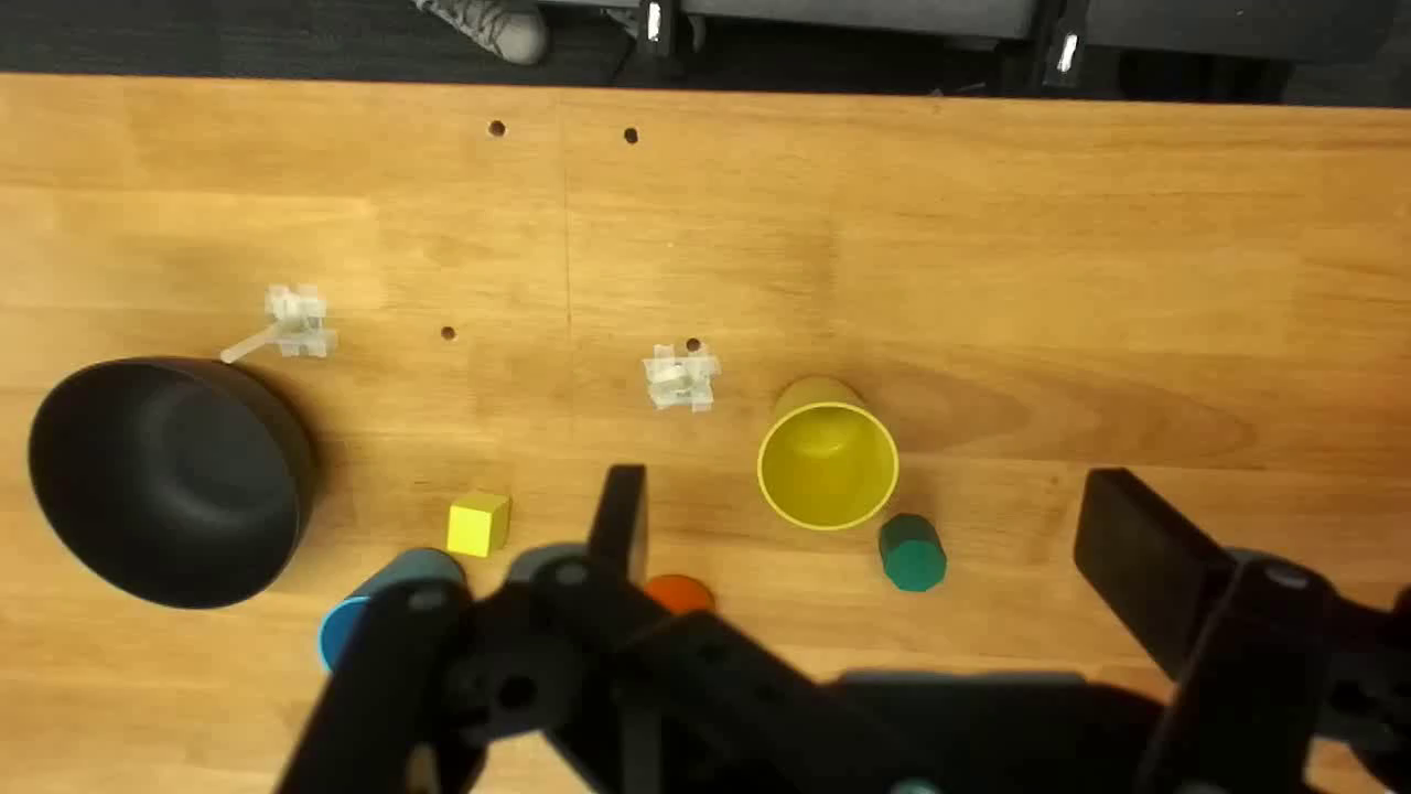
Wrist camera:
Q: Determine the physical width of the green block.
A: In reality, the green block is 3.9 cm wide.
